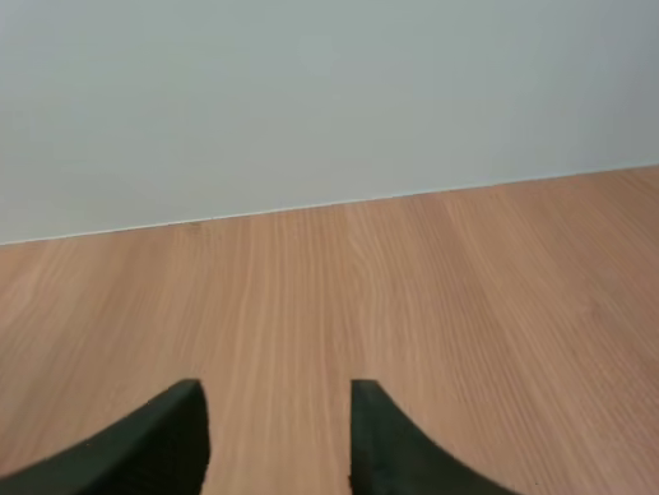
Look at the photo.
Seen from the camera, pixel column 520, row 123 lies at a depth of 0.40 m.
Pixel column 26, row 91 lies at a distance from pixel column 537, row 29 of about 0.38 m.
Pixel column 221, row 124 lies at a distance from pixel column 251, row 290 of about 0.14 m.
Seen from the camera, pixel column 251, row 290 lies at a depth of 0.35 m.
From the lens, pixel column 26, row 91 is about 0.37 m away.
